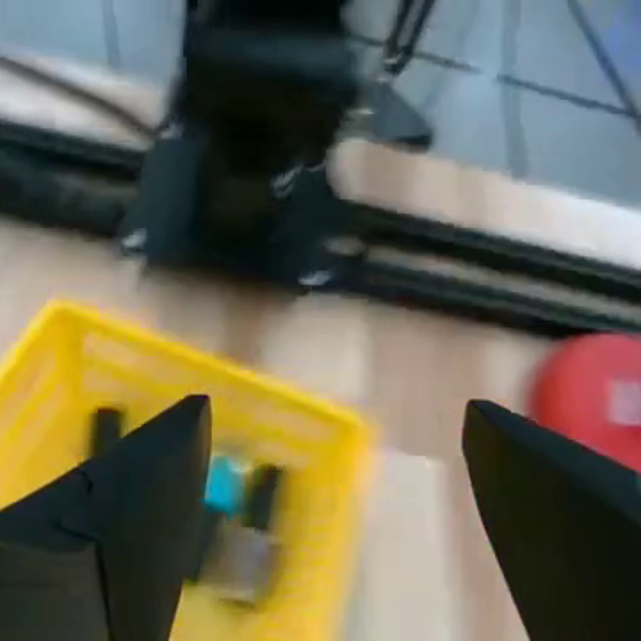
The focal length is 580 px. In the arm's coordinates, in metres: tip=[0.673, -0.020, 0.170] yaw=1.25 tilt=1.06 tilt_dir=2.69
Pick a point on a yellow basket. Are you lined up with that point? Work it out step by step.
Yellow basket: pixel (88, 364)
Going straight down, the gripper lands at: (216, 619)
Gap right in the picture ≈ -0.070 m
Gap up in the picture ≈ 0.097 m
Picture right, in the arm's axes = (cos(yaw), sin(yaw)) = (cos(1.25), sin(1.25)) = (0.315, 0.949)
Picture up, in the arm's axes = (-sin(yaw), cos(yaw)) = (-0.949, 0.315)
Move = gap right · picture right + gap up · picture up = -0.070 · (0.315, 0.949) + 0.097 · (-0.949, 0.315) = (-0.114, -0.036) m
Goal = tip + move = (0.673, -0.020) + (-0.114, -0.036) = (0.559, -0.056) m
Length of the move = √((-0.114)² + (-0.036)²) = 0.120 m
Lined up (within 0.02 m)? 0.120 ≥ 0.02, so no
